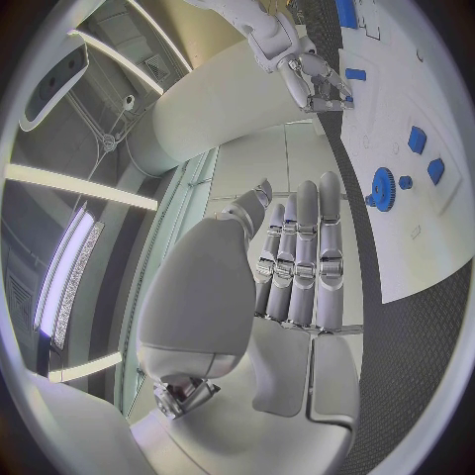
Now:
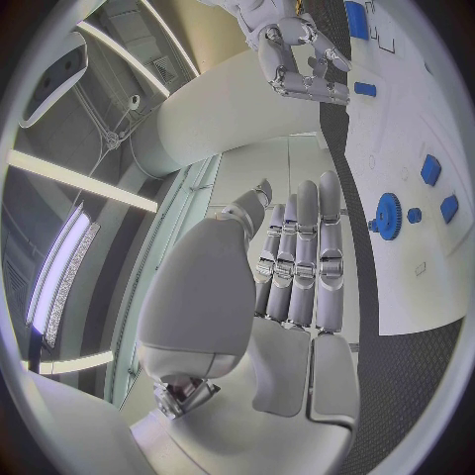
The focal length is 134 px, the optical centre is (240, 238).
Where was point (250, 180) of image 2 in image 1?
[249, 172]
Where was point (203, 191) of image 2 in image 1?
[202, 186]
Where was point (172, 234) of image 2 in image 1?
[173, 230]
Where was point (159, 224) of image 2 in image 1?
[160, 221]
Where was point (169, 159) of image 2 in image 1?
[166, 157]
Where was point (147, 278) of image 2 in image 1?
[151, 277]
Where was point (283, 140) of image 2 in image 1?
[279, 129]
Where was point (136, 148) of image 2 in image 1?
[132, 149]
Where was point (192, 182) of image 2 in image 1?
[190, 178]
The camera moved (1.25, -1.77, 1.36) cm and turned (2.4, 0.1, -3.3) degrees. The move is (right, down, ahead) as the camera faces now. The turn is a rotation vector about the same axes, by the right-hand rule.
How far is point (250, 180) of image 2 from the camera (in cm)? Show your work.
In image 1: (249, 172)
Lens distortion: too large to triangulate
Depth ≈ 139.3 cm
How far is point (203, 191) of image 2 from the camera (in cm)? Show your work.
In image 1: (202, 186)
Lens distortion: too large to triangulate
Depth ≈ 207.1 cm
